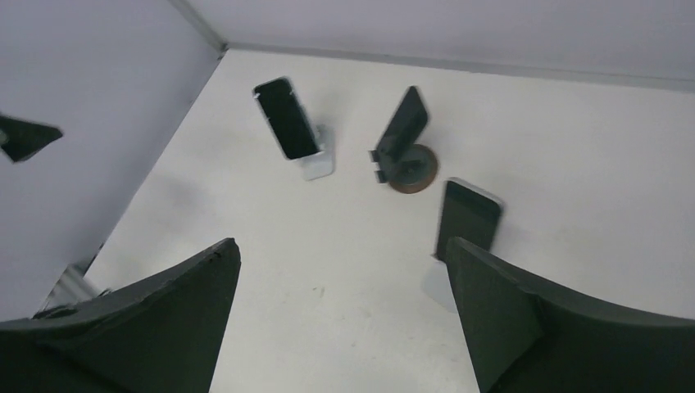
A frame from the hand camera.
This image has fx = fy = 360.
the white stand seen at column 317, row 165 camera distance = 68 cm
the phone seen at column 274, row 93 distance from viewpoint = 59 cm
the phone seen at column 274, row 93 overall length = 14 cm
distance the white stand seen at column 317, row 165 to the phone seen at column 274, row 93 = 16 cm
